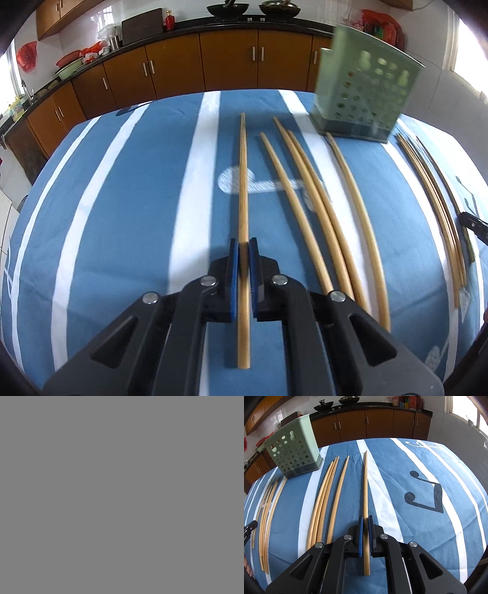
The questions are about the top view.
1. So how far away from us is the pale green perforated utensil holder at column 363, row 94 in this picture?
16 cm
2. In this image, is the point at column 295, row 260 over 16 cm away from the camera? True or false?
false
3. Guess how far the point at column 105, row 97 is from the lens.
101 cm
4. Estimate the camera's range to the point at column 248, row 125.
22 cm
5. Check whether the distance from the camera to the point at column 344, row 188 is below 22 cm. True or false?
true
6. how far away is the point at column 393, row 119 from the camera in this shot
18 cm
